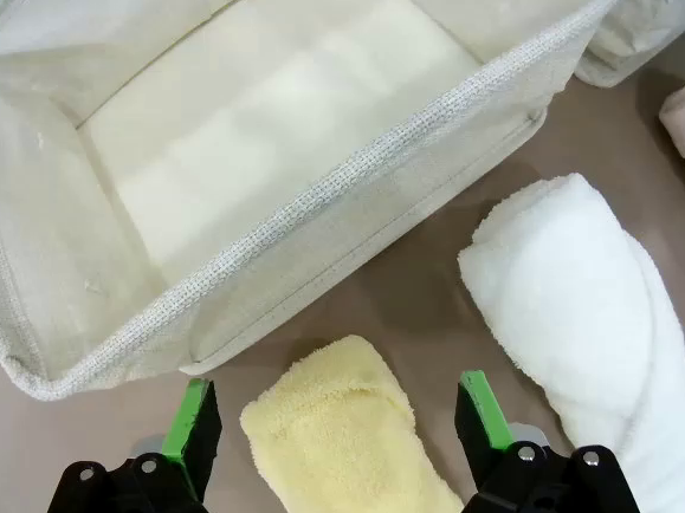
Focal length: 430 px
The Euclidean distance from the white towel seen at x=593, y=319 to point x=502, y=193 measures 100 mm.
In this photo, of point x=302, y=374 and point x=502, y=193, the more distant one is point x=502, y=193.
Of point x=240, y=24 and point x=264, y=414, the more remote from the camera is point x=240, y=24.
The yellow towel seen at x=337, y=449 has a depth from the camera of 166 mm.
The distance between the lens and the white towel seen at x=593, y=319 is 158 mm.
In camera coordinates, point x=241, y=124 has a depth of 254 mm.
From where the picture was taken, point x=627, y=69 is about 231 mm away.
